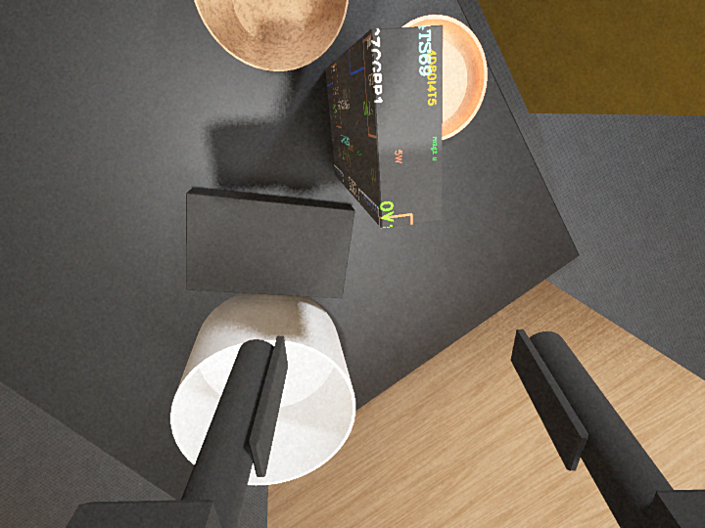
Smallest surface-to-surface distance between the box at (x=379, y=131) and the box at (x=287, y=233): 0.03 m
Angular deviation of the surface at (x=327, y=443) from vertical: 0°
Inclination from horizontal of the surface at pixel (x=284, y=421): 90°
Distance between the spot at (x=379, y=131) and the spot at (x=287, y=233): 0.24 m
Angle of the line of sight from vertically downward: 23°
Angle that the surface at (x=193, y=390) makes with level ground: 90°
